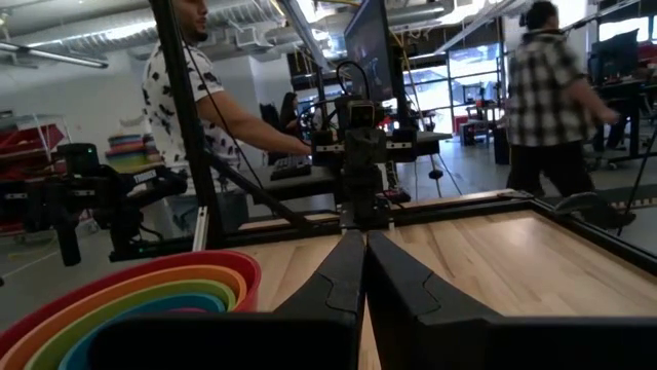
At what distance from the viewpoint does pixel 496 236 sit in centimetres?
63.0

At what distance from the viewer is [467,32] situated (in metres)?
5.06

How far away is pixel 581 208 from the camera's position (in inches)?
24.86

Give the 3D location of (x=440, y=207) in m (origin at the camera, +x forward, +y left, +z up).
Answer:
(0.820, -0.272, -0.050)

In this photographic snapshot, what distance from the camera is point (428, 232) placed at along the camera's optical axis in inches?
27.62

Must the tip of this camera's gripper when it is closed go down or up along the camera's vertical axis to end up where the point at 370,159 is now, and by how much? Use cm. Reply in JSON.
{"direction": "up", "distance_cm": 6.5}

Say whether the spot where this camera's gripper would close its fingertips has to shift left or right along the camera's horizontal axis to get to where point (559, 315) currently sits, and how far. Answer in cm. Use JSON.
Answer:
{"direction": "right", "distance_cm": 26.0}

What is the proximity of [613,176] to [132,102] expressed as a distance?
5.58 metres

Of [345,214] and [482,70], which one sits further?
[482,70]

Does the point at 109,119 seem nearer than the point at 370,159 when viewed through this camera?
No

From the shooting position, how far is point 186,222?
89.6 centimetres

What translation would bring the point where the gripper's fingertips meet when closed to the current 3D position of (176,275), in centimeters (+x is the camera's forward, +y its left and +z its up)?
(33.4, 21.7, -10.1)

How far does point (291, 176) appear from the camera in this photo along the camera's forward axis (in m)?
1.25

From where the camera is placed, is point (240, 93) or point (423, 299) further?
point (240, 93)

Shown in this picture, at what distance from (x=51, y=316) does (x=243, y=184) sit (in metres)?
0.44

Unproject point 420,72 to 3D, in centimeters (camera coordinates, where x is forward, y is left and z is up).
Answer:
(512.4, -138.8, 175.9)

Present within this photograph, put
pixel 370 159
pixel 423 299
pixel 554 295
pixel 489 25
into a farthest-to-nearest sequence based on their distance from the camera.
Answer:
1. pixel 489 25
2. pixel 370 159
3. pixel 554 295
4. pixel 423 299

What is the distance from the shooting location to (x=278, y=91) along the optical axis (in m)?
5.33

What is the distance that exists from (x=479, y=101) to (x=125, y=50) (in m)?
4.96

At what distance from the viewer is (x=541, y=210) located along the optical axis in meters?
0.71

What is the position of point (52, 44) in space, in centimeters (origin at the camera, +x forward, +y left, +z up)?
(382.7, 322.5, 164.6)

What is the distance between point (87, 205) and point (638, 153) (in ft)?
17.24

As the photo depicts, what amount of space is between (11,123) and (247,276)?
465.7 centimetres

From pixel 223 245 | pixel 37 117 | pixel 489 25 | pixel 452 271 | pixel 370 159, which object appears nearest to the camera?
pixel 452 271

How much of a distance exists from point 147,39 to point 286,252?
4465 mm

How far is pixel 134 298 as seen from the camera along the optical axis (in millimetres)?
420

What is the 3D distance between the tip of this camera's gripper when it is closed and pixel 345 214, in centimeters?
71.0
